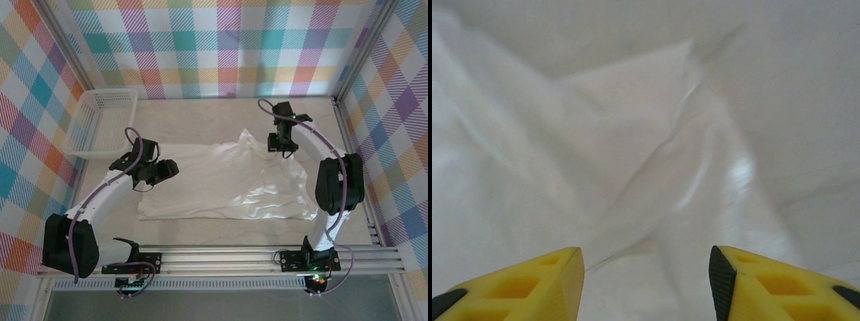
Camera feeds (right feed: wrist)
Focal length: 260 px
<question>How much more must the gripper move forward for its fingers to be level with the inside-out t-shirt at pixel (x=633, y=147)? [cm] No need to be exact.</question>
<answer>9</answer>
